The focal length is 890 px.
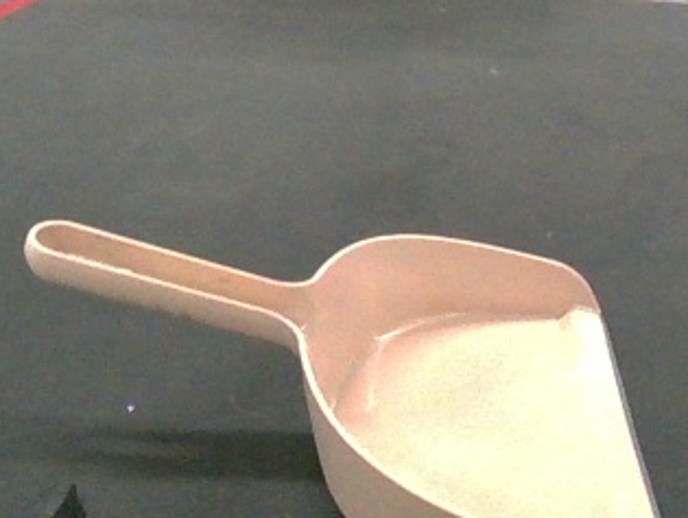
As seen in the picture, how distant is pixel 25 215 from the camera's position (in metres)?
0.64

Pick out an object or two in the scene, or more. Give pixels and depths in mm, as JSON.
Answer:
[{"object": "tray", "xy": [468, 418], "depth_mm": 433}]

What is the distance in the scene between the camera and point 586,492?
38.3cm

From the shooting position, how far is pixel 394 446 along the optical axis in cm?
41.4

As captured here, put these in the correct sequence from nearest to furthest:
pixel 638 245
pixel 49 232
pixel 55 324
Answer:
pixel 49 232
pixel 55 324
pixel 638 245

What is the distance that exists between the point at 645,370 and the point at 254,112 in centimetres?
49.5

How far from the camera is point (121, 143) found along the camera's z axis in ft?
2.52

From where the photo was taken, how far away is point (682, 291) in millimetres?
555

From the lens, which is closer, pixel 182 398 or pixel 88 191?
pixel 182 398

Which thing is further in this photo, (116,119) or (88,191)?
(116,119)

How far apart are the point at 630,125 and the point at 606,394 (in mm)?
473

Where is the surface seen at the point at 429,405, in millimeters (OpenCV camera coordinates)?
(44, 75, 441)

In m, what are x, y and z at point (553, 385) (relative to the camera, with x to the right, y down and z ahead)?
(0.111, 0.067, 0.454)

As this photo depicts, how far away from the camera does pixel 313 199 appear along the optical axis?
67.3 cm

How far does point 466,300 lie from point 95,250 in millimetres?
212

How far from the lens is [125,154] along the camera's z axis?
0.74 meters

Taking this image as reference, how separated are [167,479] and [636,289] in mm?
323

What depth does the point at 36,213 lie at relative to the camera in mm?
638
